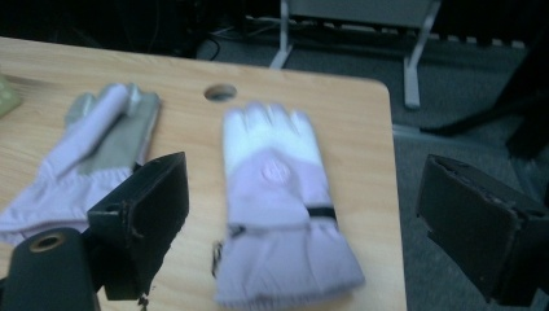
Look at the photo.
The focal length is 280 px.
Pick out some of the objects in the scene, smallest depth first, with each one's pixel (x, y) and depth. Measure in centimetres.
- lavender and white glove: [284, 246], 22.0 cm
- lavender and white glove: [105, 136], 32.4 cm
- gray metal stand: [411, 79], 147.8 cm
- gray metal stand: [280, 58], 167.6 cm

